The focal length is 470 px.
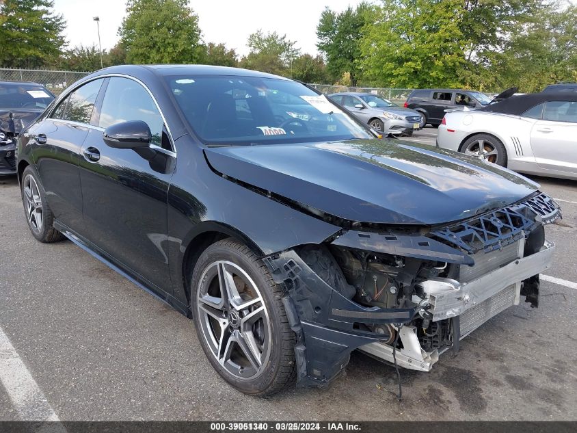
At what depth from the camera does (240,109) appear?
119 inches

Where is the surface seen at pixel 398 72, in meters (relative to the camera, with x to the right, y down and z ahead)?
(7.61, -9.95, 32.24)

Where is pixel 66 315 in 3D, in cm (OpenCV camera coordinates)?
(-153, 68, 323)

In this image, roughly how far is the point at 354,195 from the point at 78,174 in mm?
2361

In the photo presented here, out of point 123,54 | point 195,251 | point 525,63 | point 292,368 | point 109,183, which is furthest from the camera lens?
point 123,54

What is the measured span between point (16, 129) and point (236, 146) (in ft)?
19.8

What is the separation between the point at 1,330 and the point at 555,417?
10.6 feet

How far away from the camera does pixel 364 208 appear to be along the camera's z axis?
6.50 feet

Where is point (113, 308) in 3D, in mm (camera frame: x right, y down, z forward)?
(-1243, 655, 3317)

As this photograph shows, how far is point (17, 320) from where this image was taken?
3.14m

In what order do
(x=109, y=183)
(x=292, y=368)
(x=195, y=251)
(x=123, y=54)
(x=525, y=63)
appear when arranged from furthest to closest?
1. (x=123, y=54)
2. (x=525, y=63)
3. (x=109, y=183)
4. (x=195, y=251)
5. (x=292, y=368)

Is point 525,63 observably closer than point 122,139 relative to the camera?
No

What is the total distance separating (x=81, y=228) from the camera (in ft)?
12.2

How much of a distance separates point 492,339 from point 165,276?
204 cm

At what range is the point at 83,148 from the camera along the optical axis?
3421 millimetres

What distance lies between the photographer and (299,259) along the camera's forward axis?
2.02 m

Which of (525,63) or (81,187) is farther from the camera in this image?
(525,63)

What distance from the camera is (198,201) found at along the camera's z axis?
7.84ft

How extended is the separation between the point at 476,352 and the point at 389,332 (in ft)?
3.09

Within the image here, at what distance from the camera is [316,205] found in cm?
202

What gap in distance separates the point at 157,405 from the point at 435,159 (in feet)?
6.72

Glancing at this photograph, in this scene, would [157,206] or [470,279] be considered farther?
[157,206]

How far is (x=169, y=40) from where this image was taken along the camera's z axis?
43.1m
